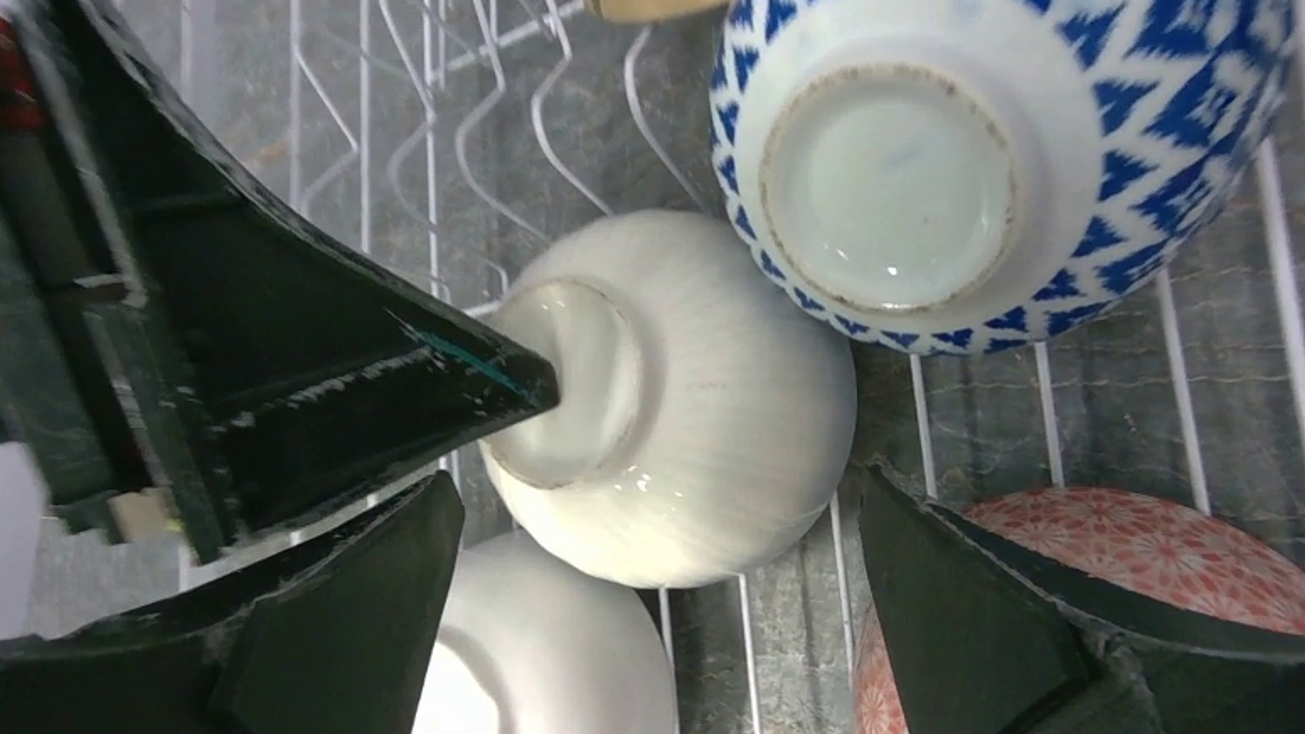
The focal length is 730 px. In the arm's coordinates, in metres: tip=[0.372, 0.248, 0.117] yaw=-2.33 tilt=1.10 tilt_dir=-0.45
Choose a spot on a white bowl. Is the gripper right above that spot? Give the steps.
White bowl: at (665, 480)
Going straight down, the gripper lands at: (727, 489)
Offset right in the image ~ -0.014 m
Offset up in the image ~ 0.002 m
Image right, in the arm's axes = (cos(yaw), sin(yaw)) = (cos(-2.33), sin(-2.33)) = (-0.688, -0.725)
Image up, in the arm's axes = (-sin(yaw), cos(yaw)) = (0.725, -0.688)
Move = offset right * image right + offset up * image up = -0.014 * (-0.688, -0.725) + 0.002 * (0.725, -0.688) = (0.011, 0.009) m
Target = tip + move = (0.372, 0.248) + (0.011, 0.009) = (0.383, 0.257) m
Length of the move = sqrt(0.011**2 + 0.009**2) = 0.014 m
Lined up (within 0.02 m)? 0.014 < 0.02, so yes
